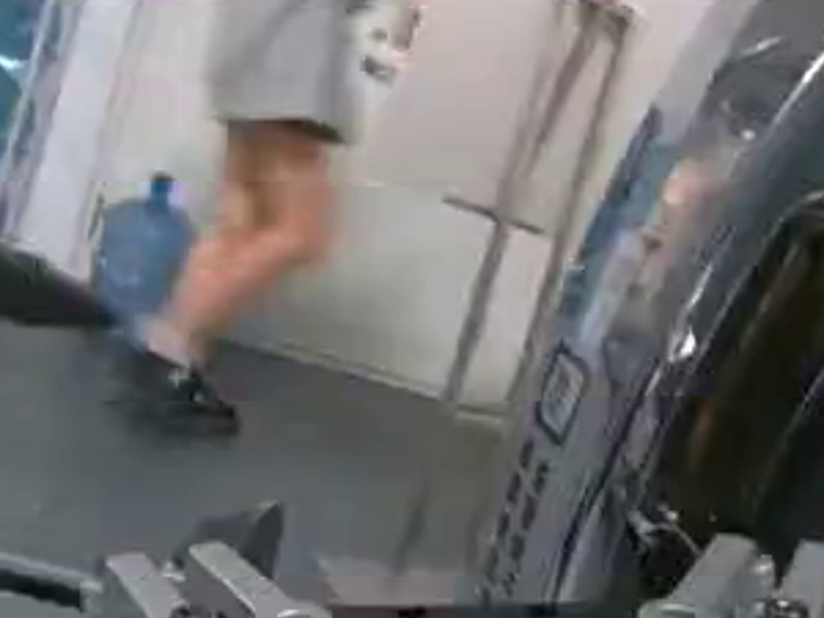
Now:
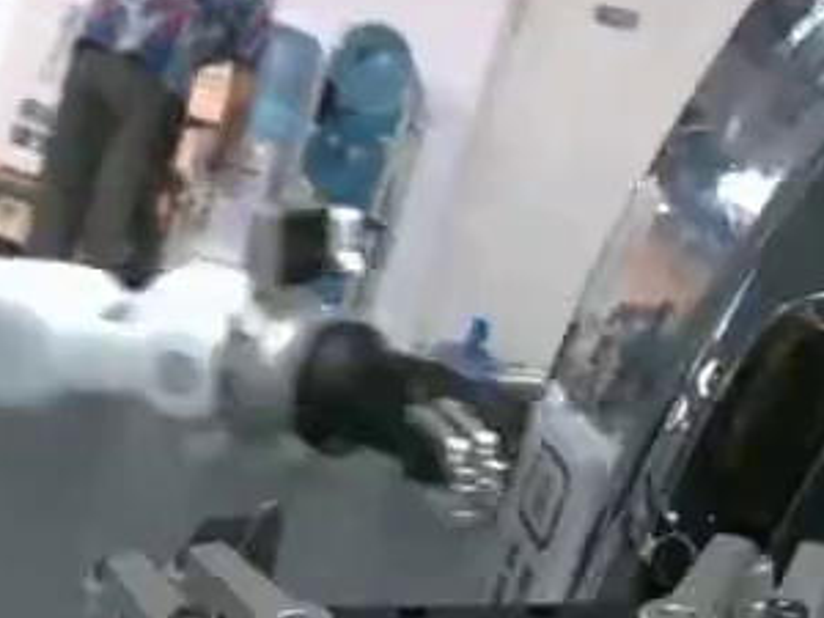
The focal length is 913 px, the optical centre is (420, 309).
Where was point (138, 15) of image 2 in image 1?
out of view
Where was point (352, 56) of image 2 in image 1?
out of view
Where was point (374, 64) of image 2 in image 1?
out of view
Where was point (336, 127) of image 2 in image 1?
out of view
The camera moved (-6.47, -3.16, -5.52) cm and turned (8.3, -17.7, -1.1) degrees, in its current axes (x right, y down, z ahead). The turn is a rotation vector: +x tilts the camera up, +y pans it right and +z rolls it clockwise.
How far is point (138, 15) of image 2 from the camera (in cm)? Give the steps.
Same point in image 1: out of view, so can't triangulate
Depth by eye ≈ 192.7 cm
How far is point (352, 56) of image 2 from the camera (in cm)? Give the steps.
Same point in image 1: out of view, so can't triangulate
Depth by eye ≈ 216.0 cm
